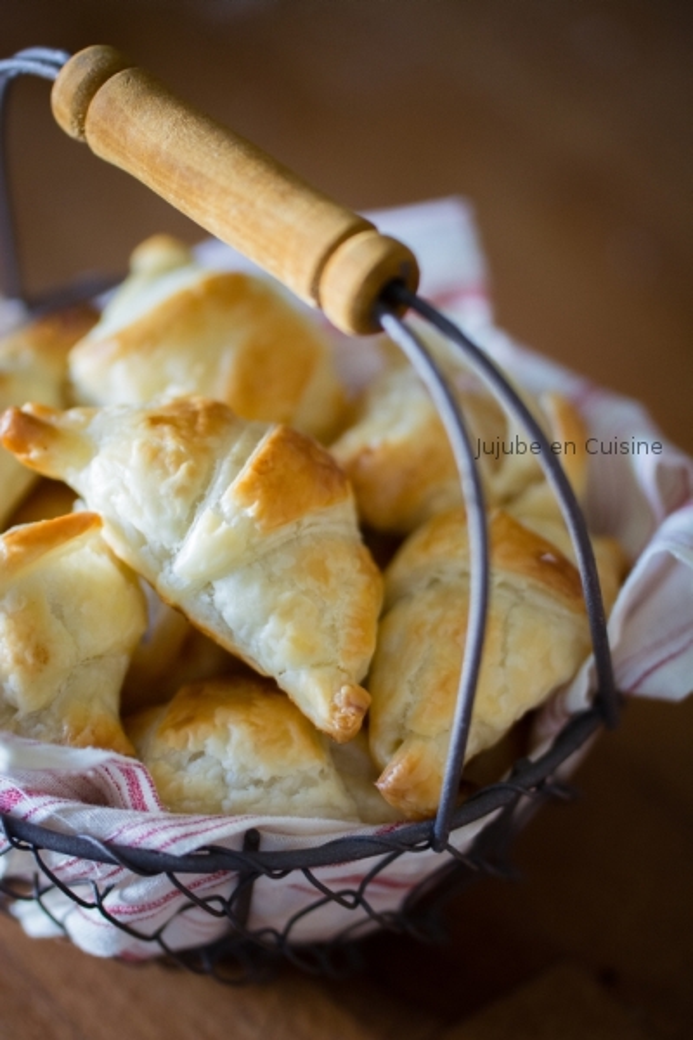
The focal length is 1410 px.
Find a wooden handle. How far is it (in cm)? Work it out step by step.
Pixel: (229, 186)
Edges: (63, 71), (413, 286)
Size in pixels = √((413 - 63)² + (286 - 71)²) = 411 px
Actual size ≈ 8.4 cm
Depth = focal length · actual size / size in pixels = 1410 · 8.4 / 411 = 28.8 cm
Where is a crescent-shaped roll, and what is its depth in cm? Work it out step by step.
Pixel: (439, 643)
Edges: (383, 796), (532, 533)
Size in pixels = √((532 - 383)² + (796 - 533)²) = 302 px
Actual size ≈ 7.3 cm
Depth = focal length · actual size / size in pixels = 1410 · 7.3 / 302 = 34.1 cm
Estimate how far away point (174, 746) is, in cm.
32.3
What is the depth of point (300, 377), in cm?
38.9
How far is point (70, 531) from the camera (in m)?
0.324
